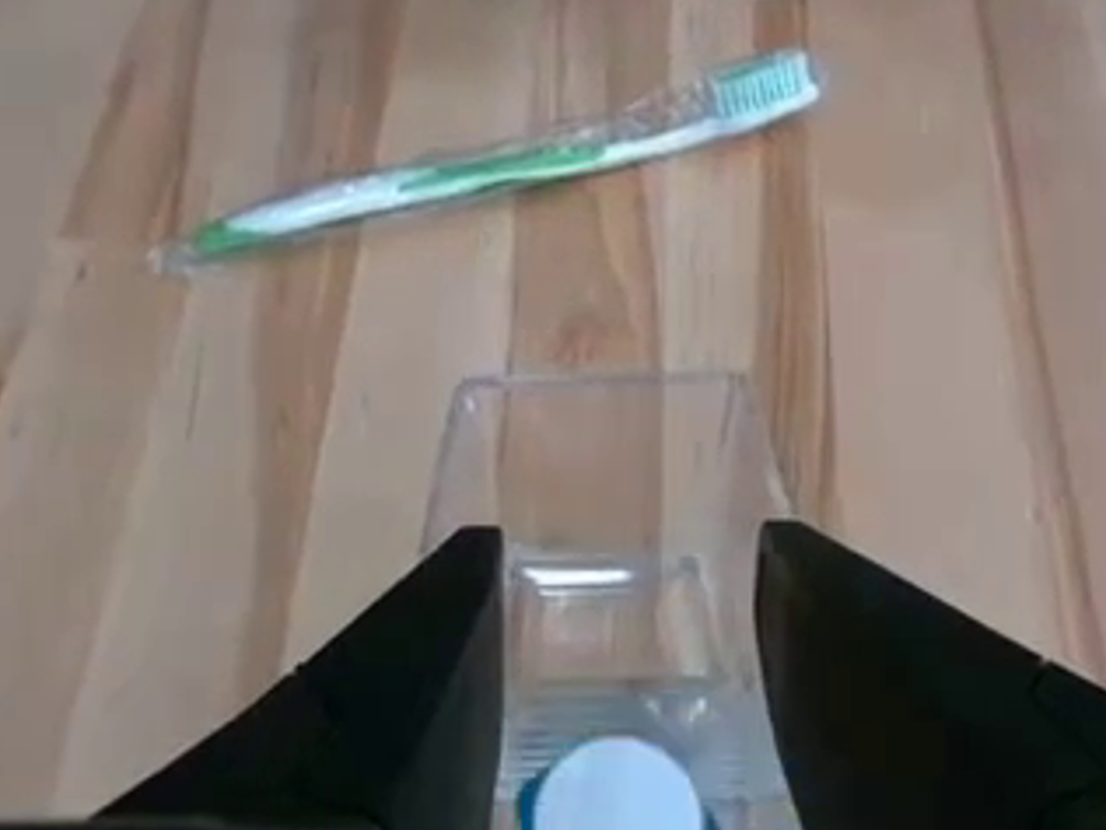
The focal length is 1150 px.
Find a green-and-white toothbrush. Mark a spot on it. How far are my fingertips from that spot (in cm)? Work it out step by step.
Where the fingertips would meet: pixel (653, 588), depth: about 10.9 cm
Green-and-white toothbrush: pixel (754, 89), depth: about 32.9 cm
Forward = object depth - fingertip depth = 32.9 - 10.9 = 22.0 cm
Right of the fingertips: about 5.1 cm
Down from the fingertips: about -10.6 cm
Total distance = sqrt(forward^2 + right^2 + down^2) = sqrt(22.0^2 + 5.1^2 + (-10.6)^2) = 24.9 cm
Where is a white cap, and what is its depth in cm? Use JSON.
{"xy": [614, 800], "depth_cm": 15.2}
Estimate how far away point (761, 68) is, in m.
0.332
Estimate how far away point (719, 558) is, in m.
0.272
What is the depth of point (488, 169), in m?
0.330
